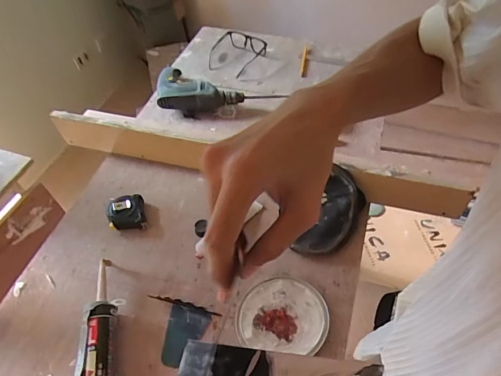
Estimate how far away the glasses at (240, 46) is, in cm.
108.3
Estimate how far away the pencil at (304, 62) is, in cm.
106.9
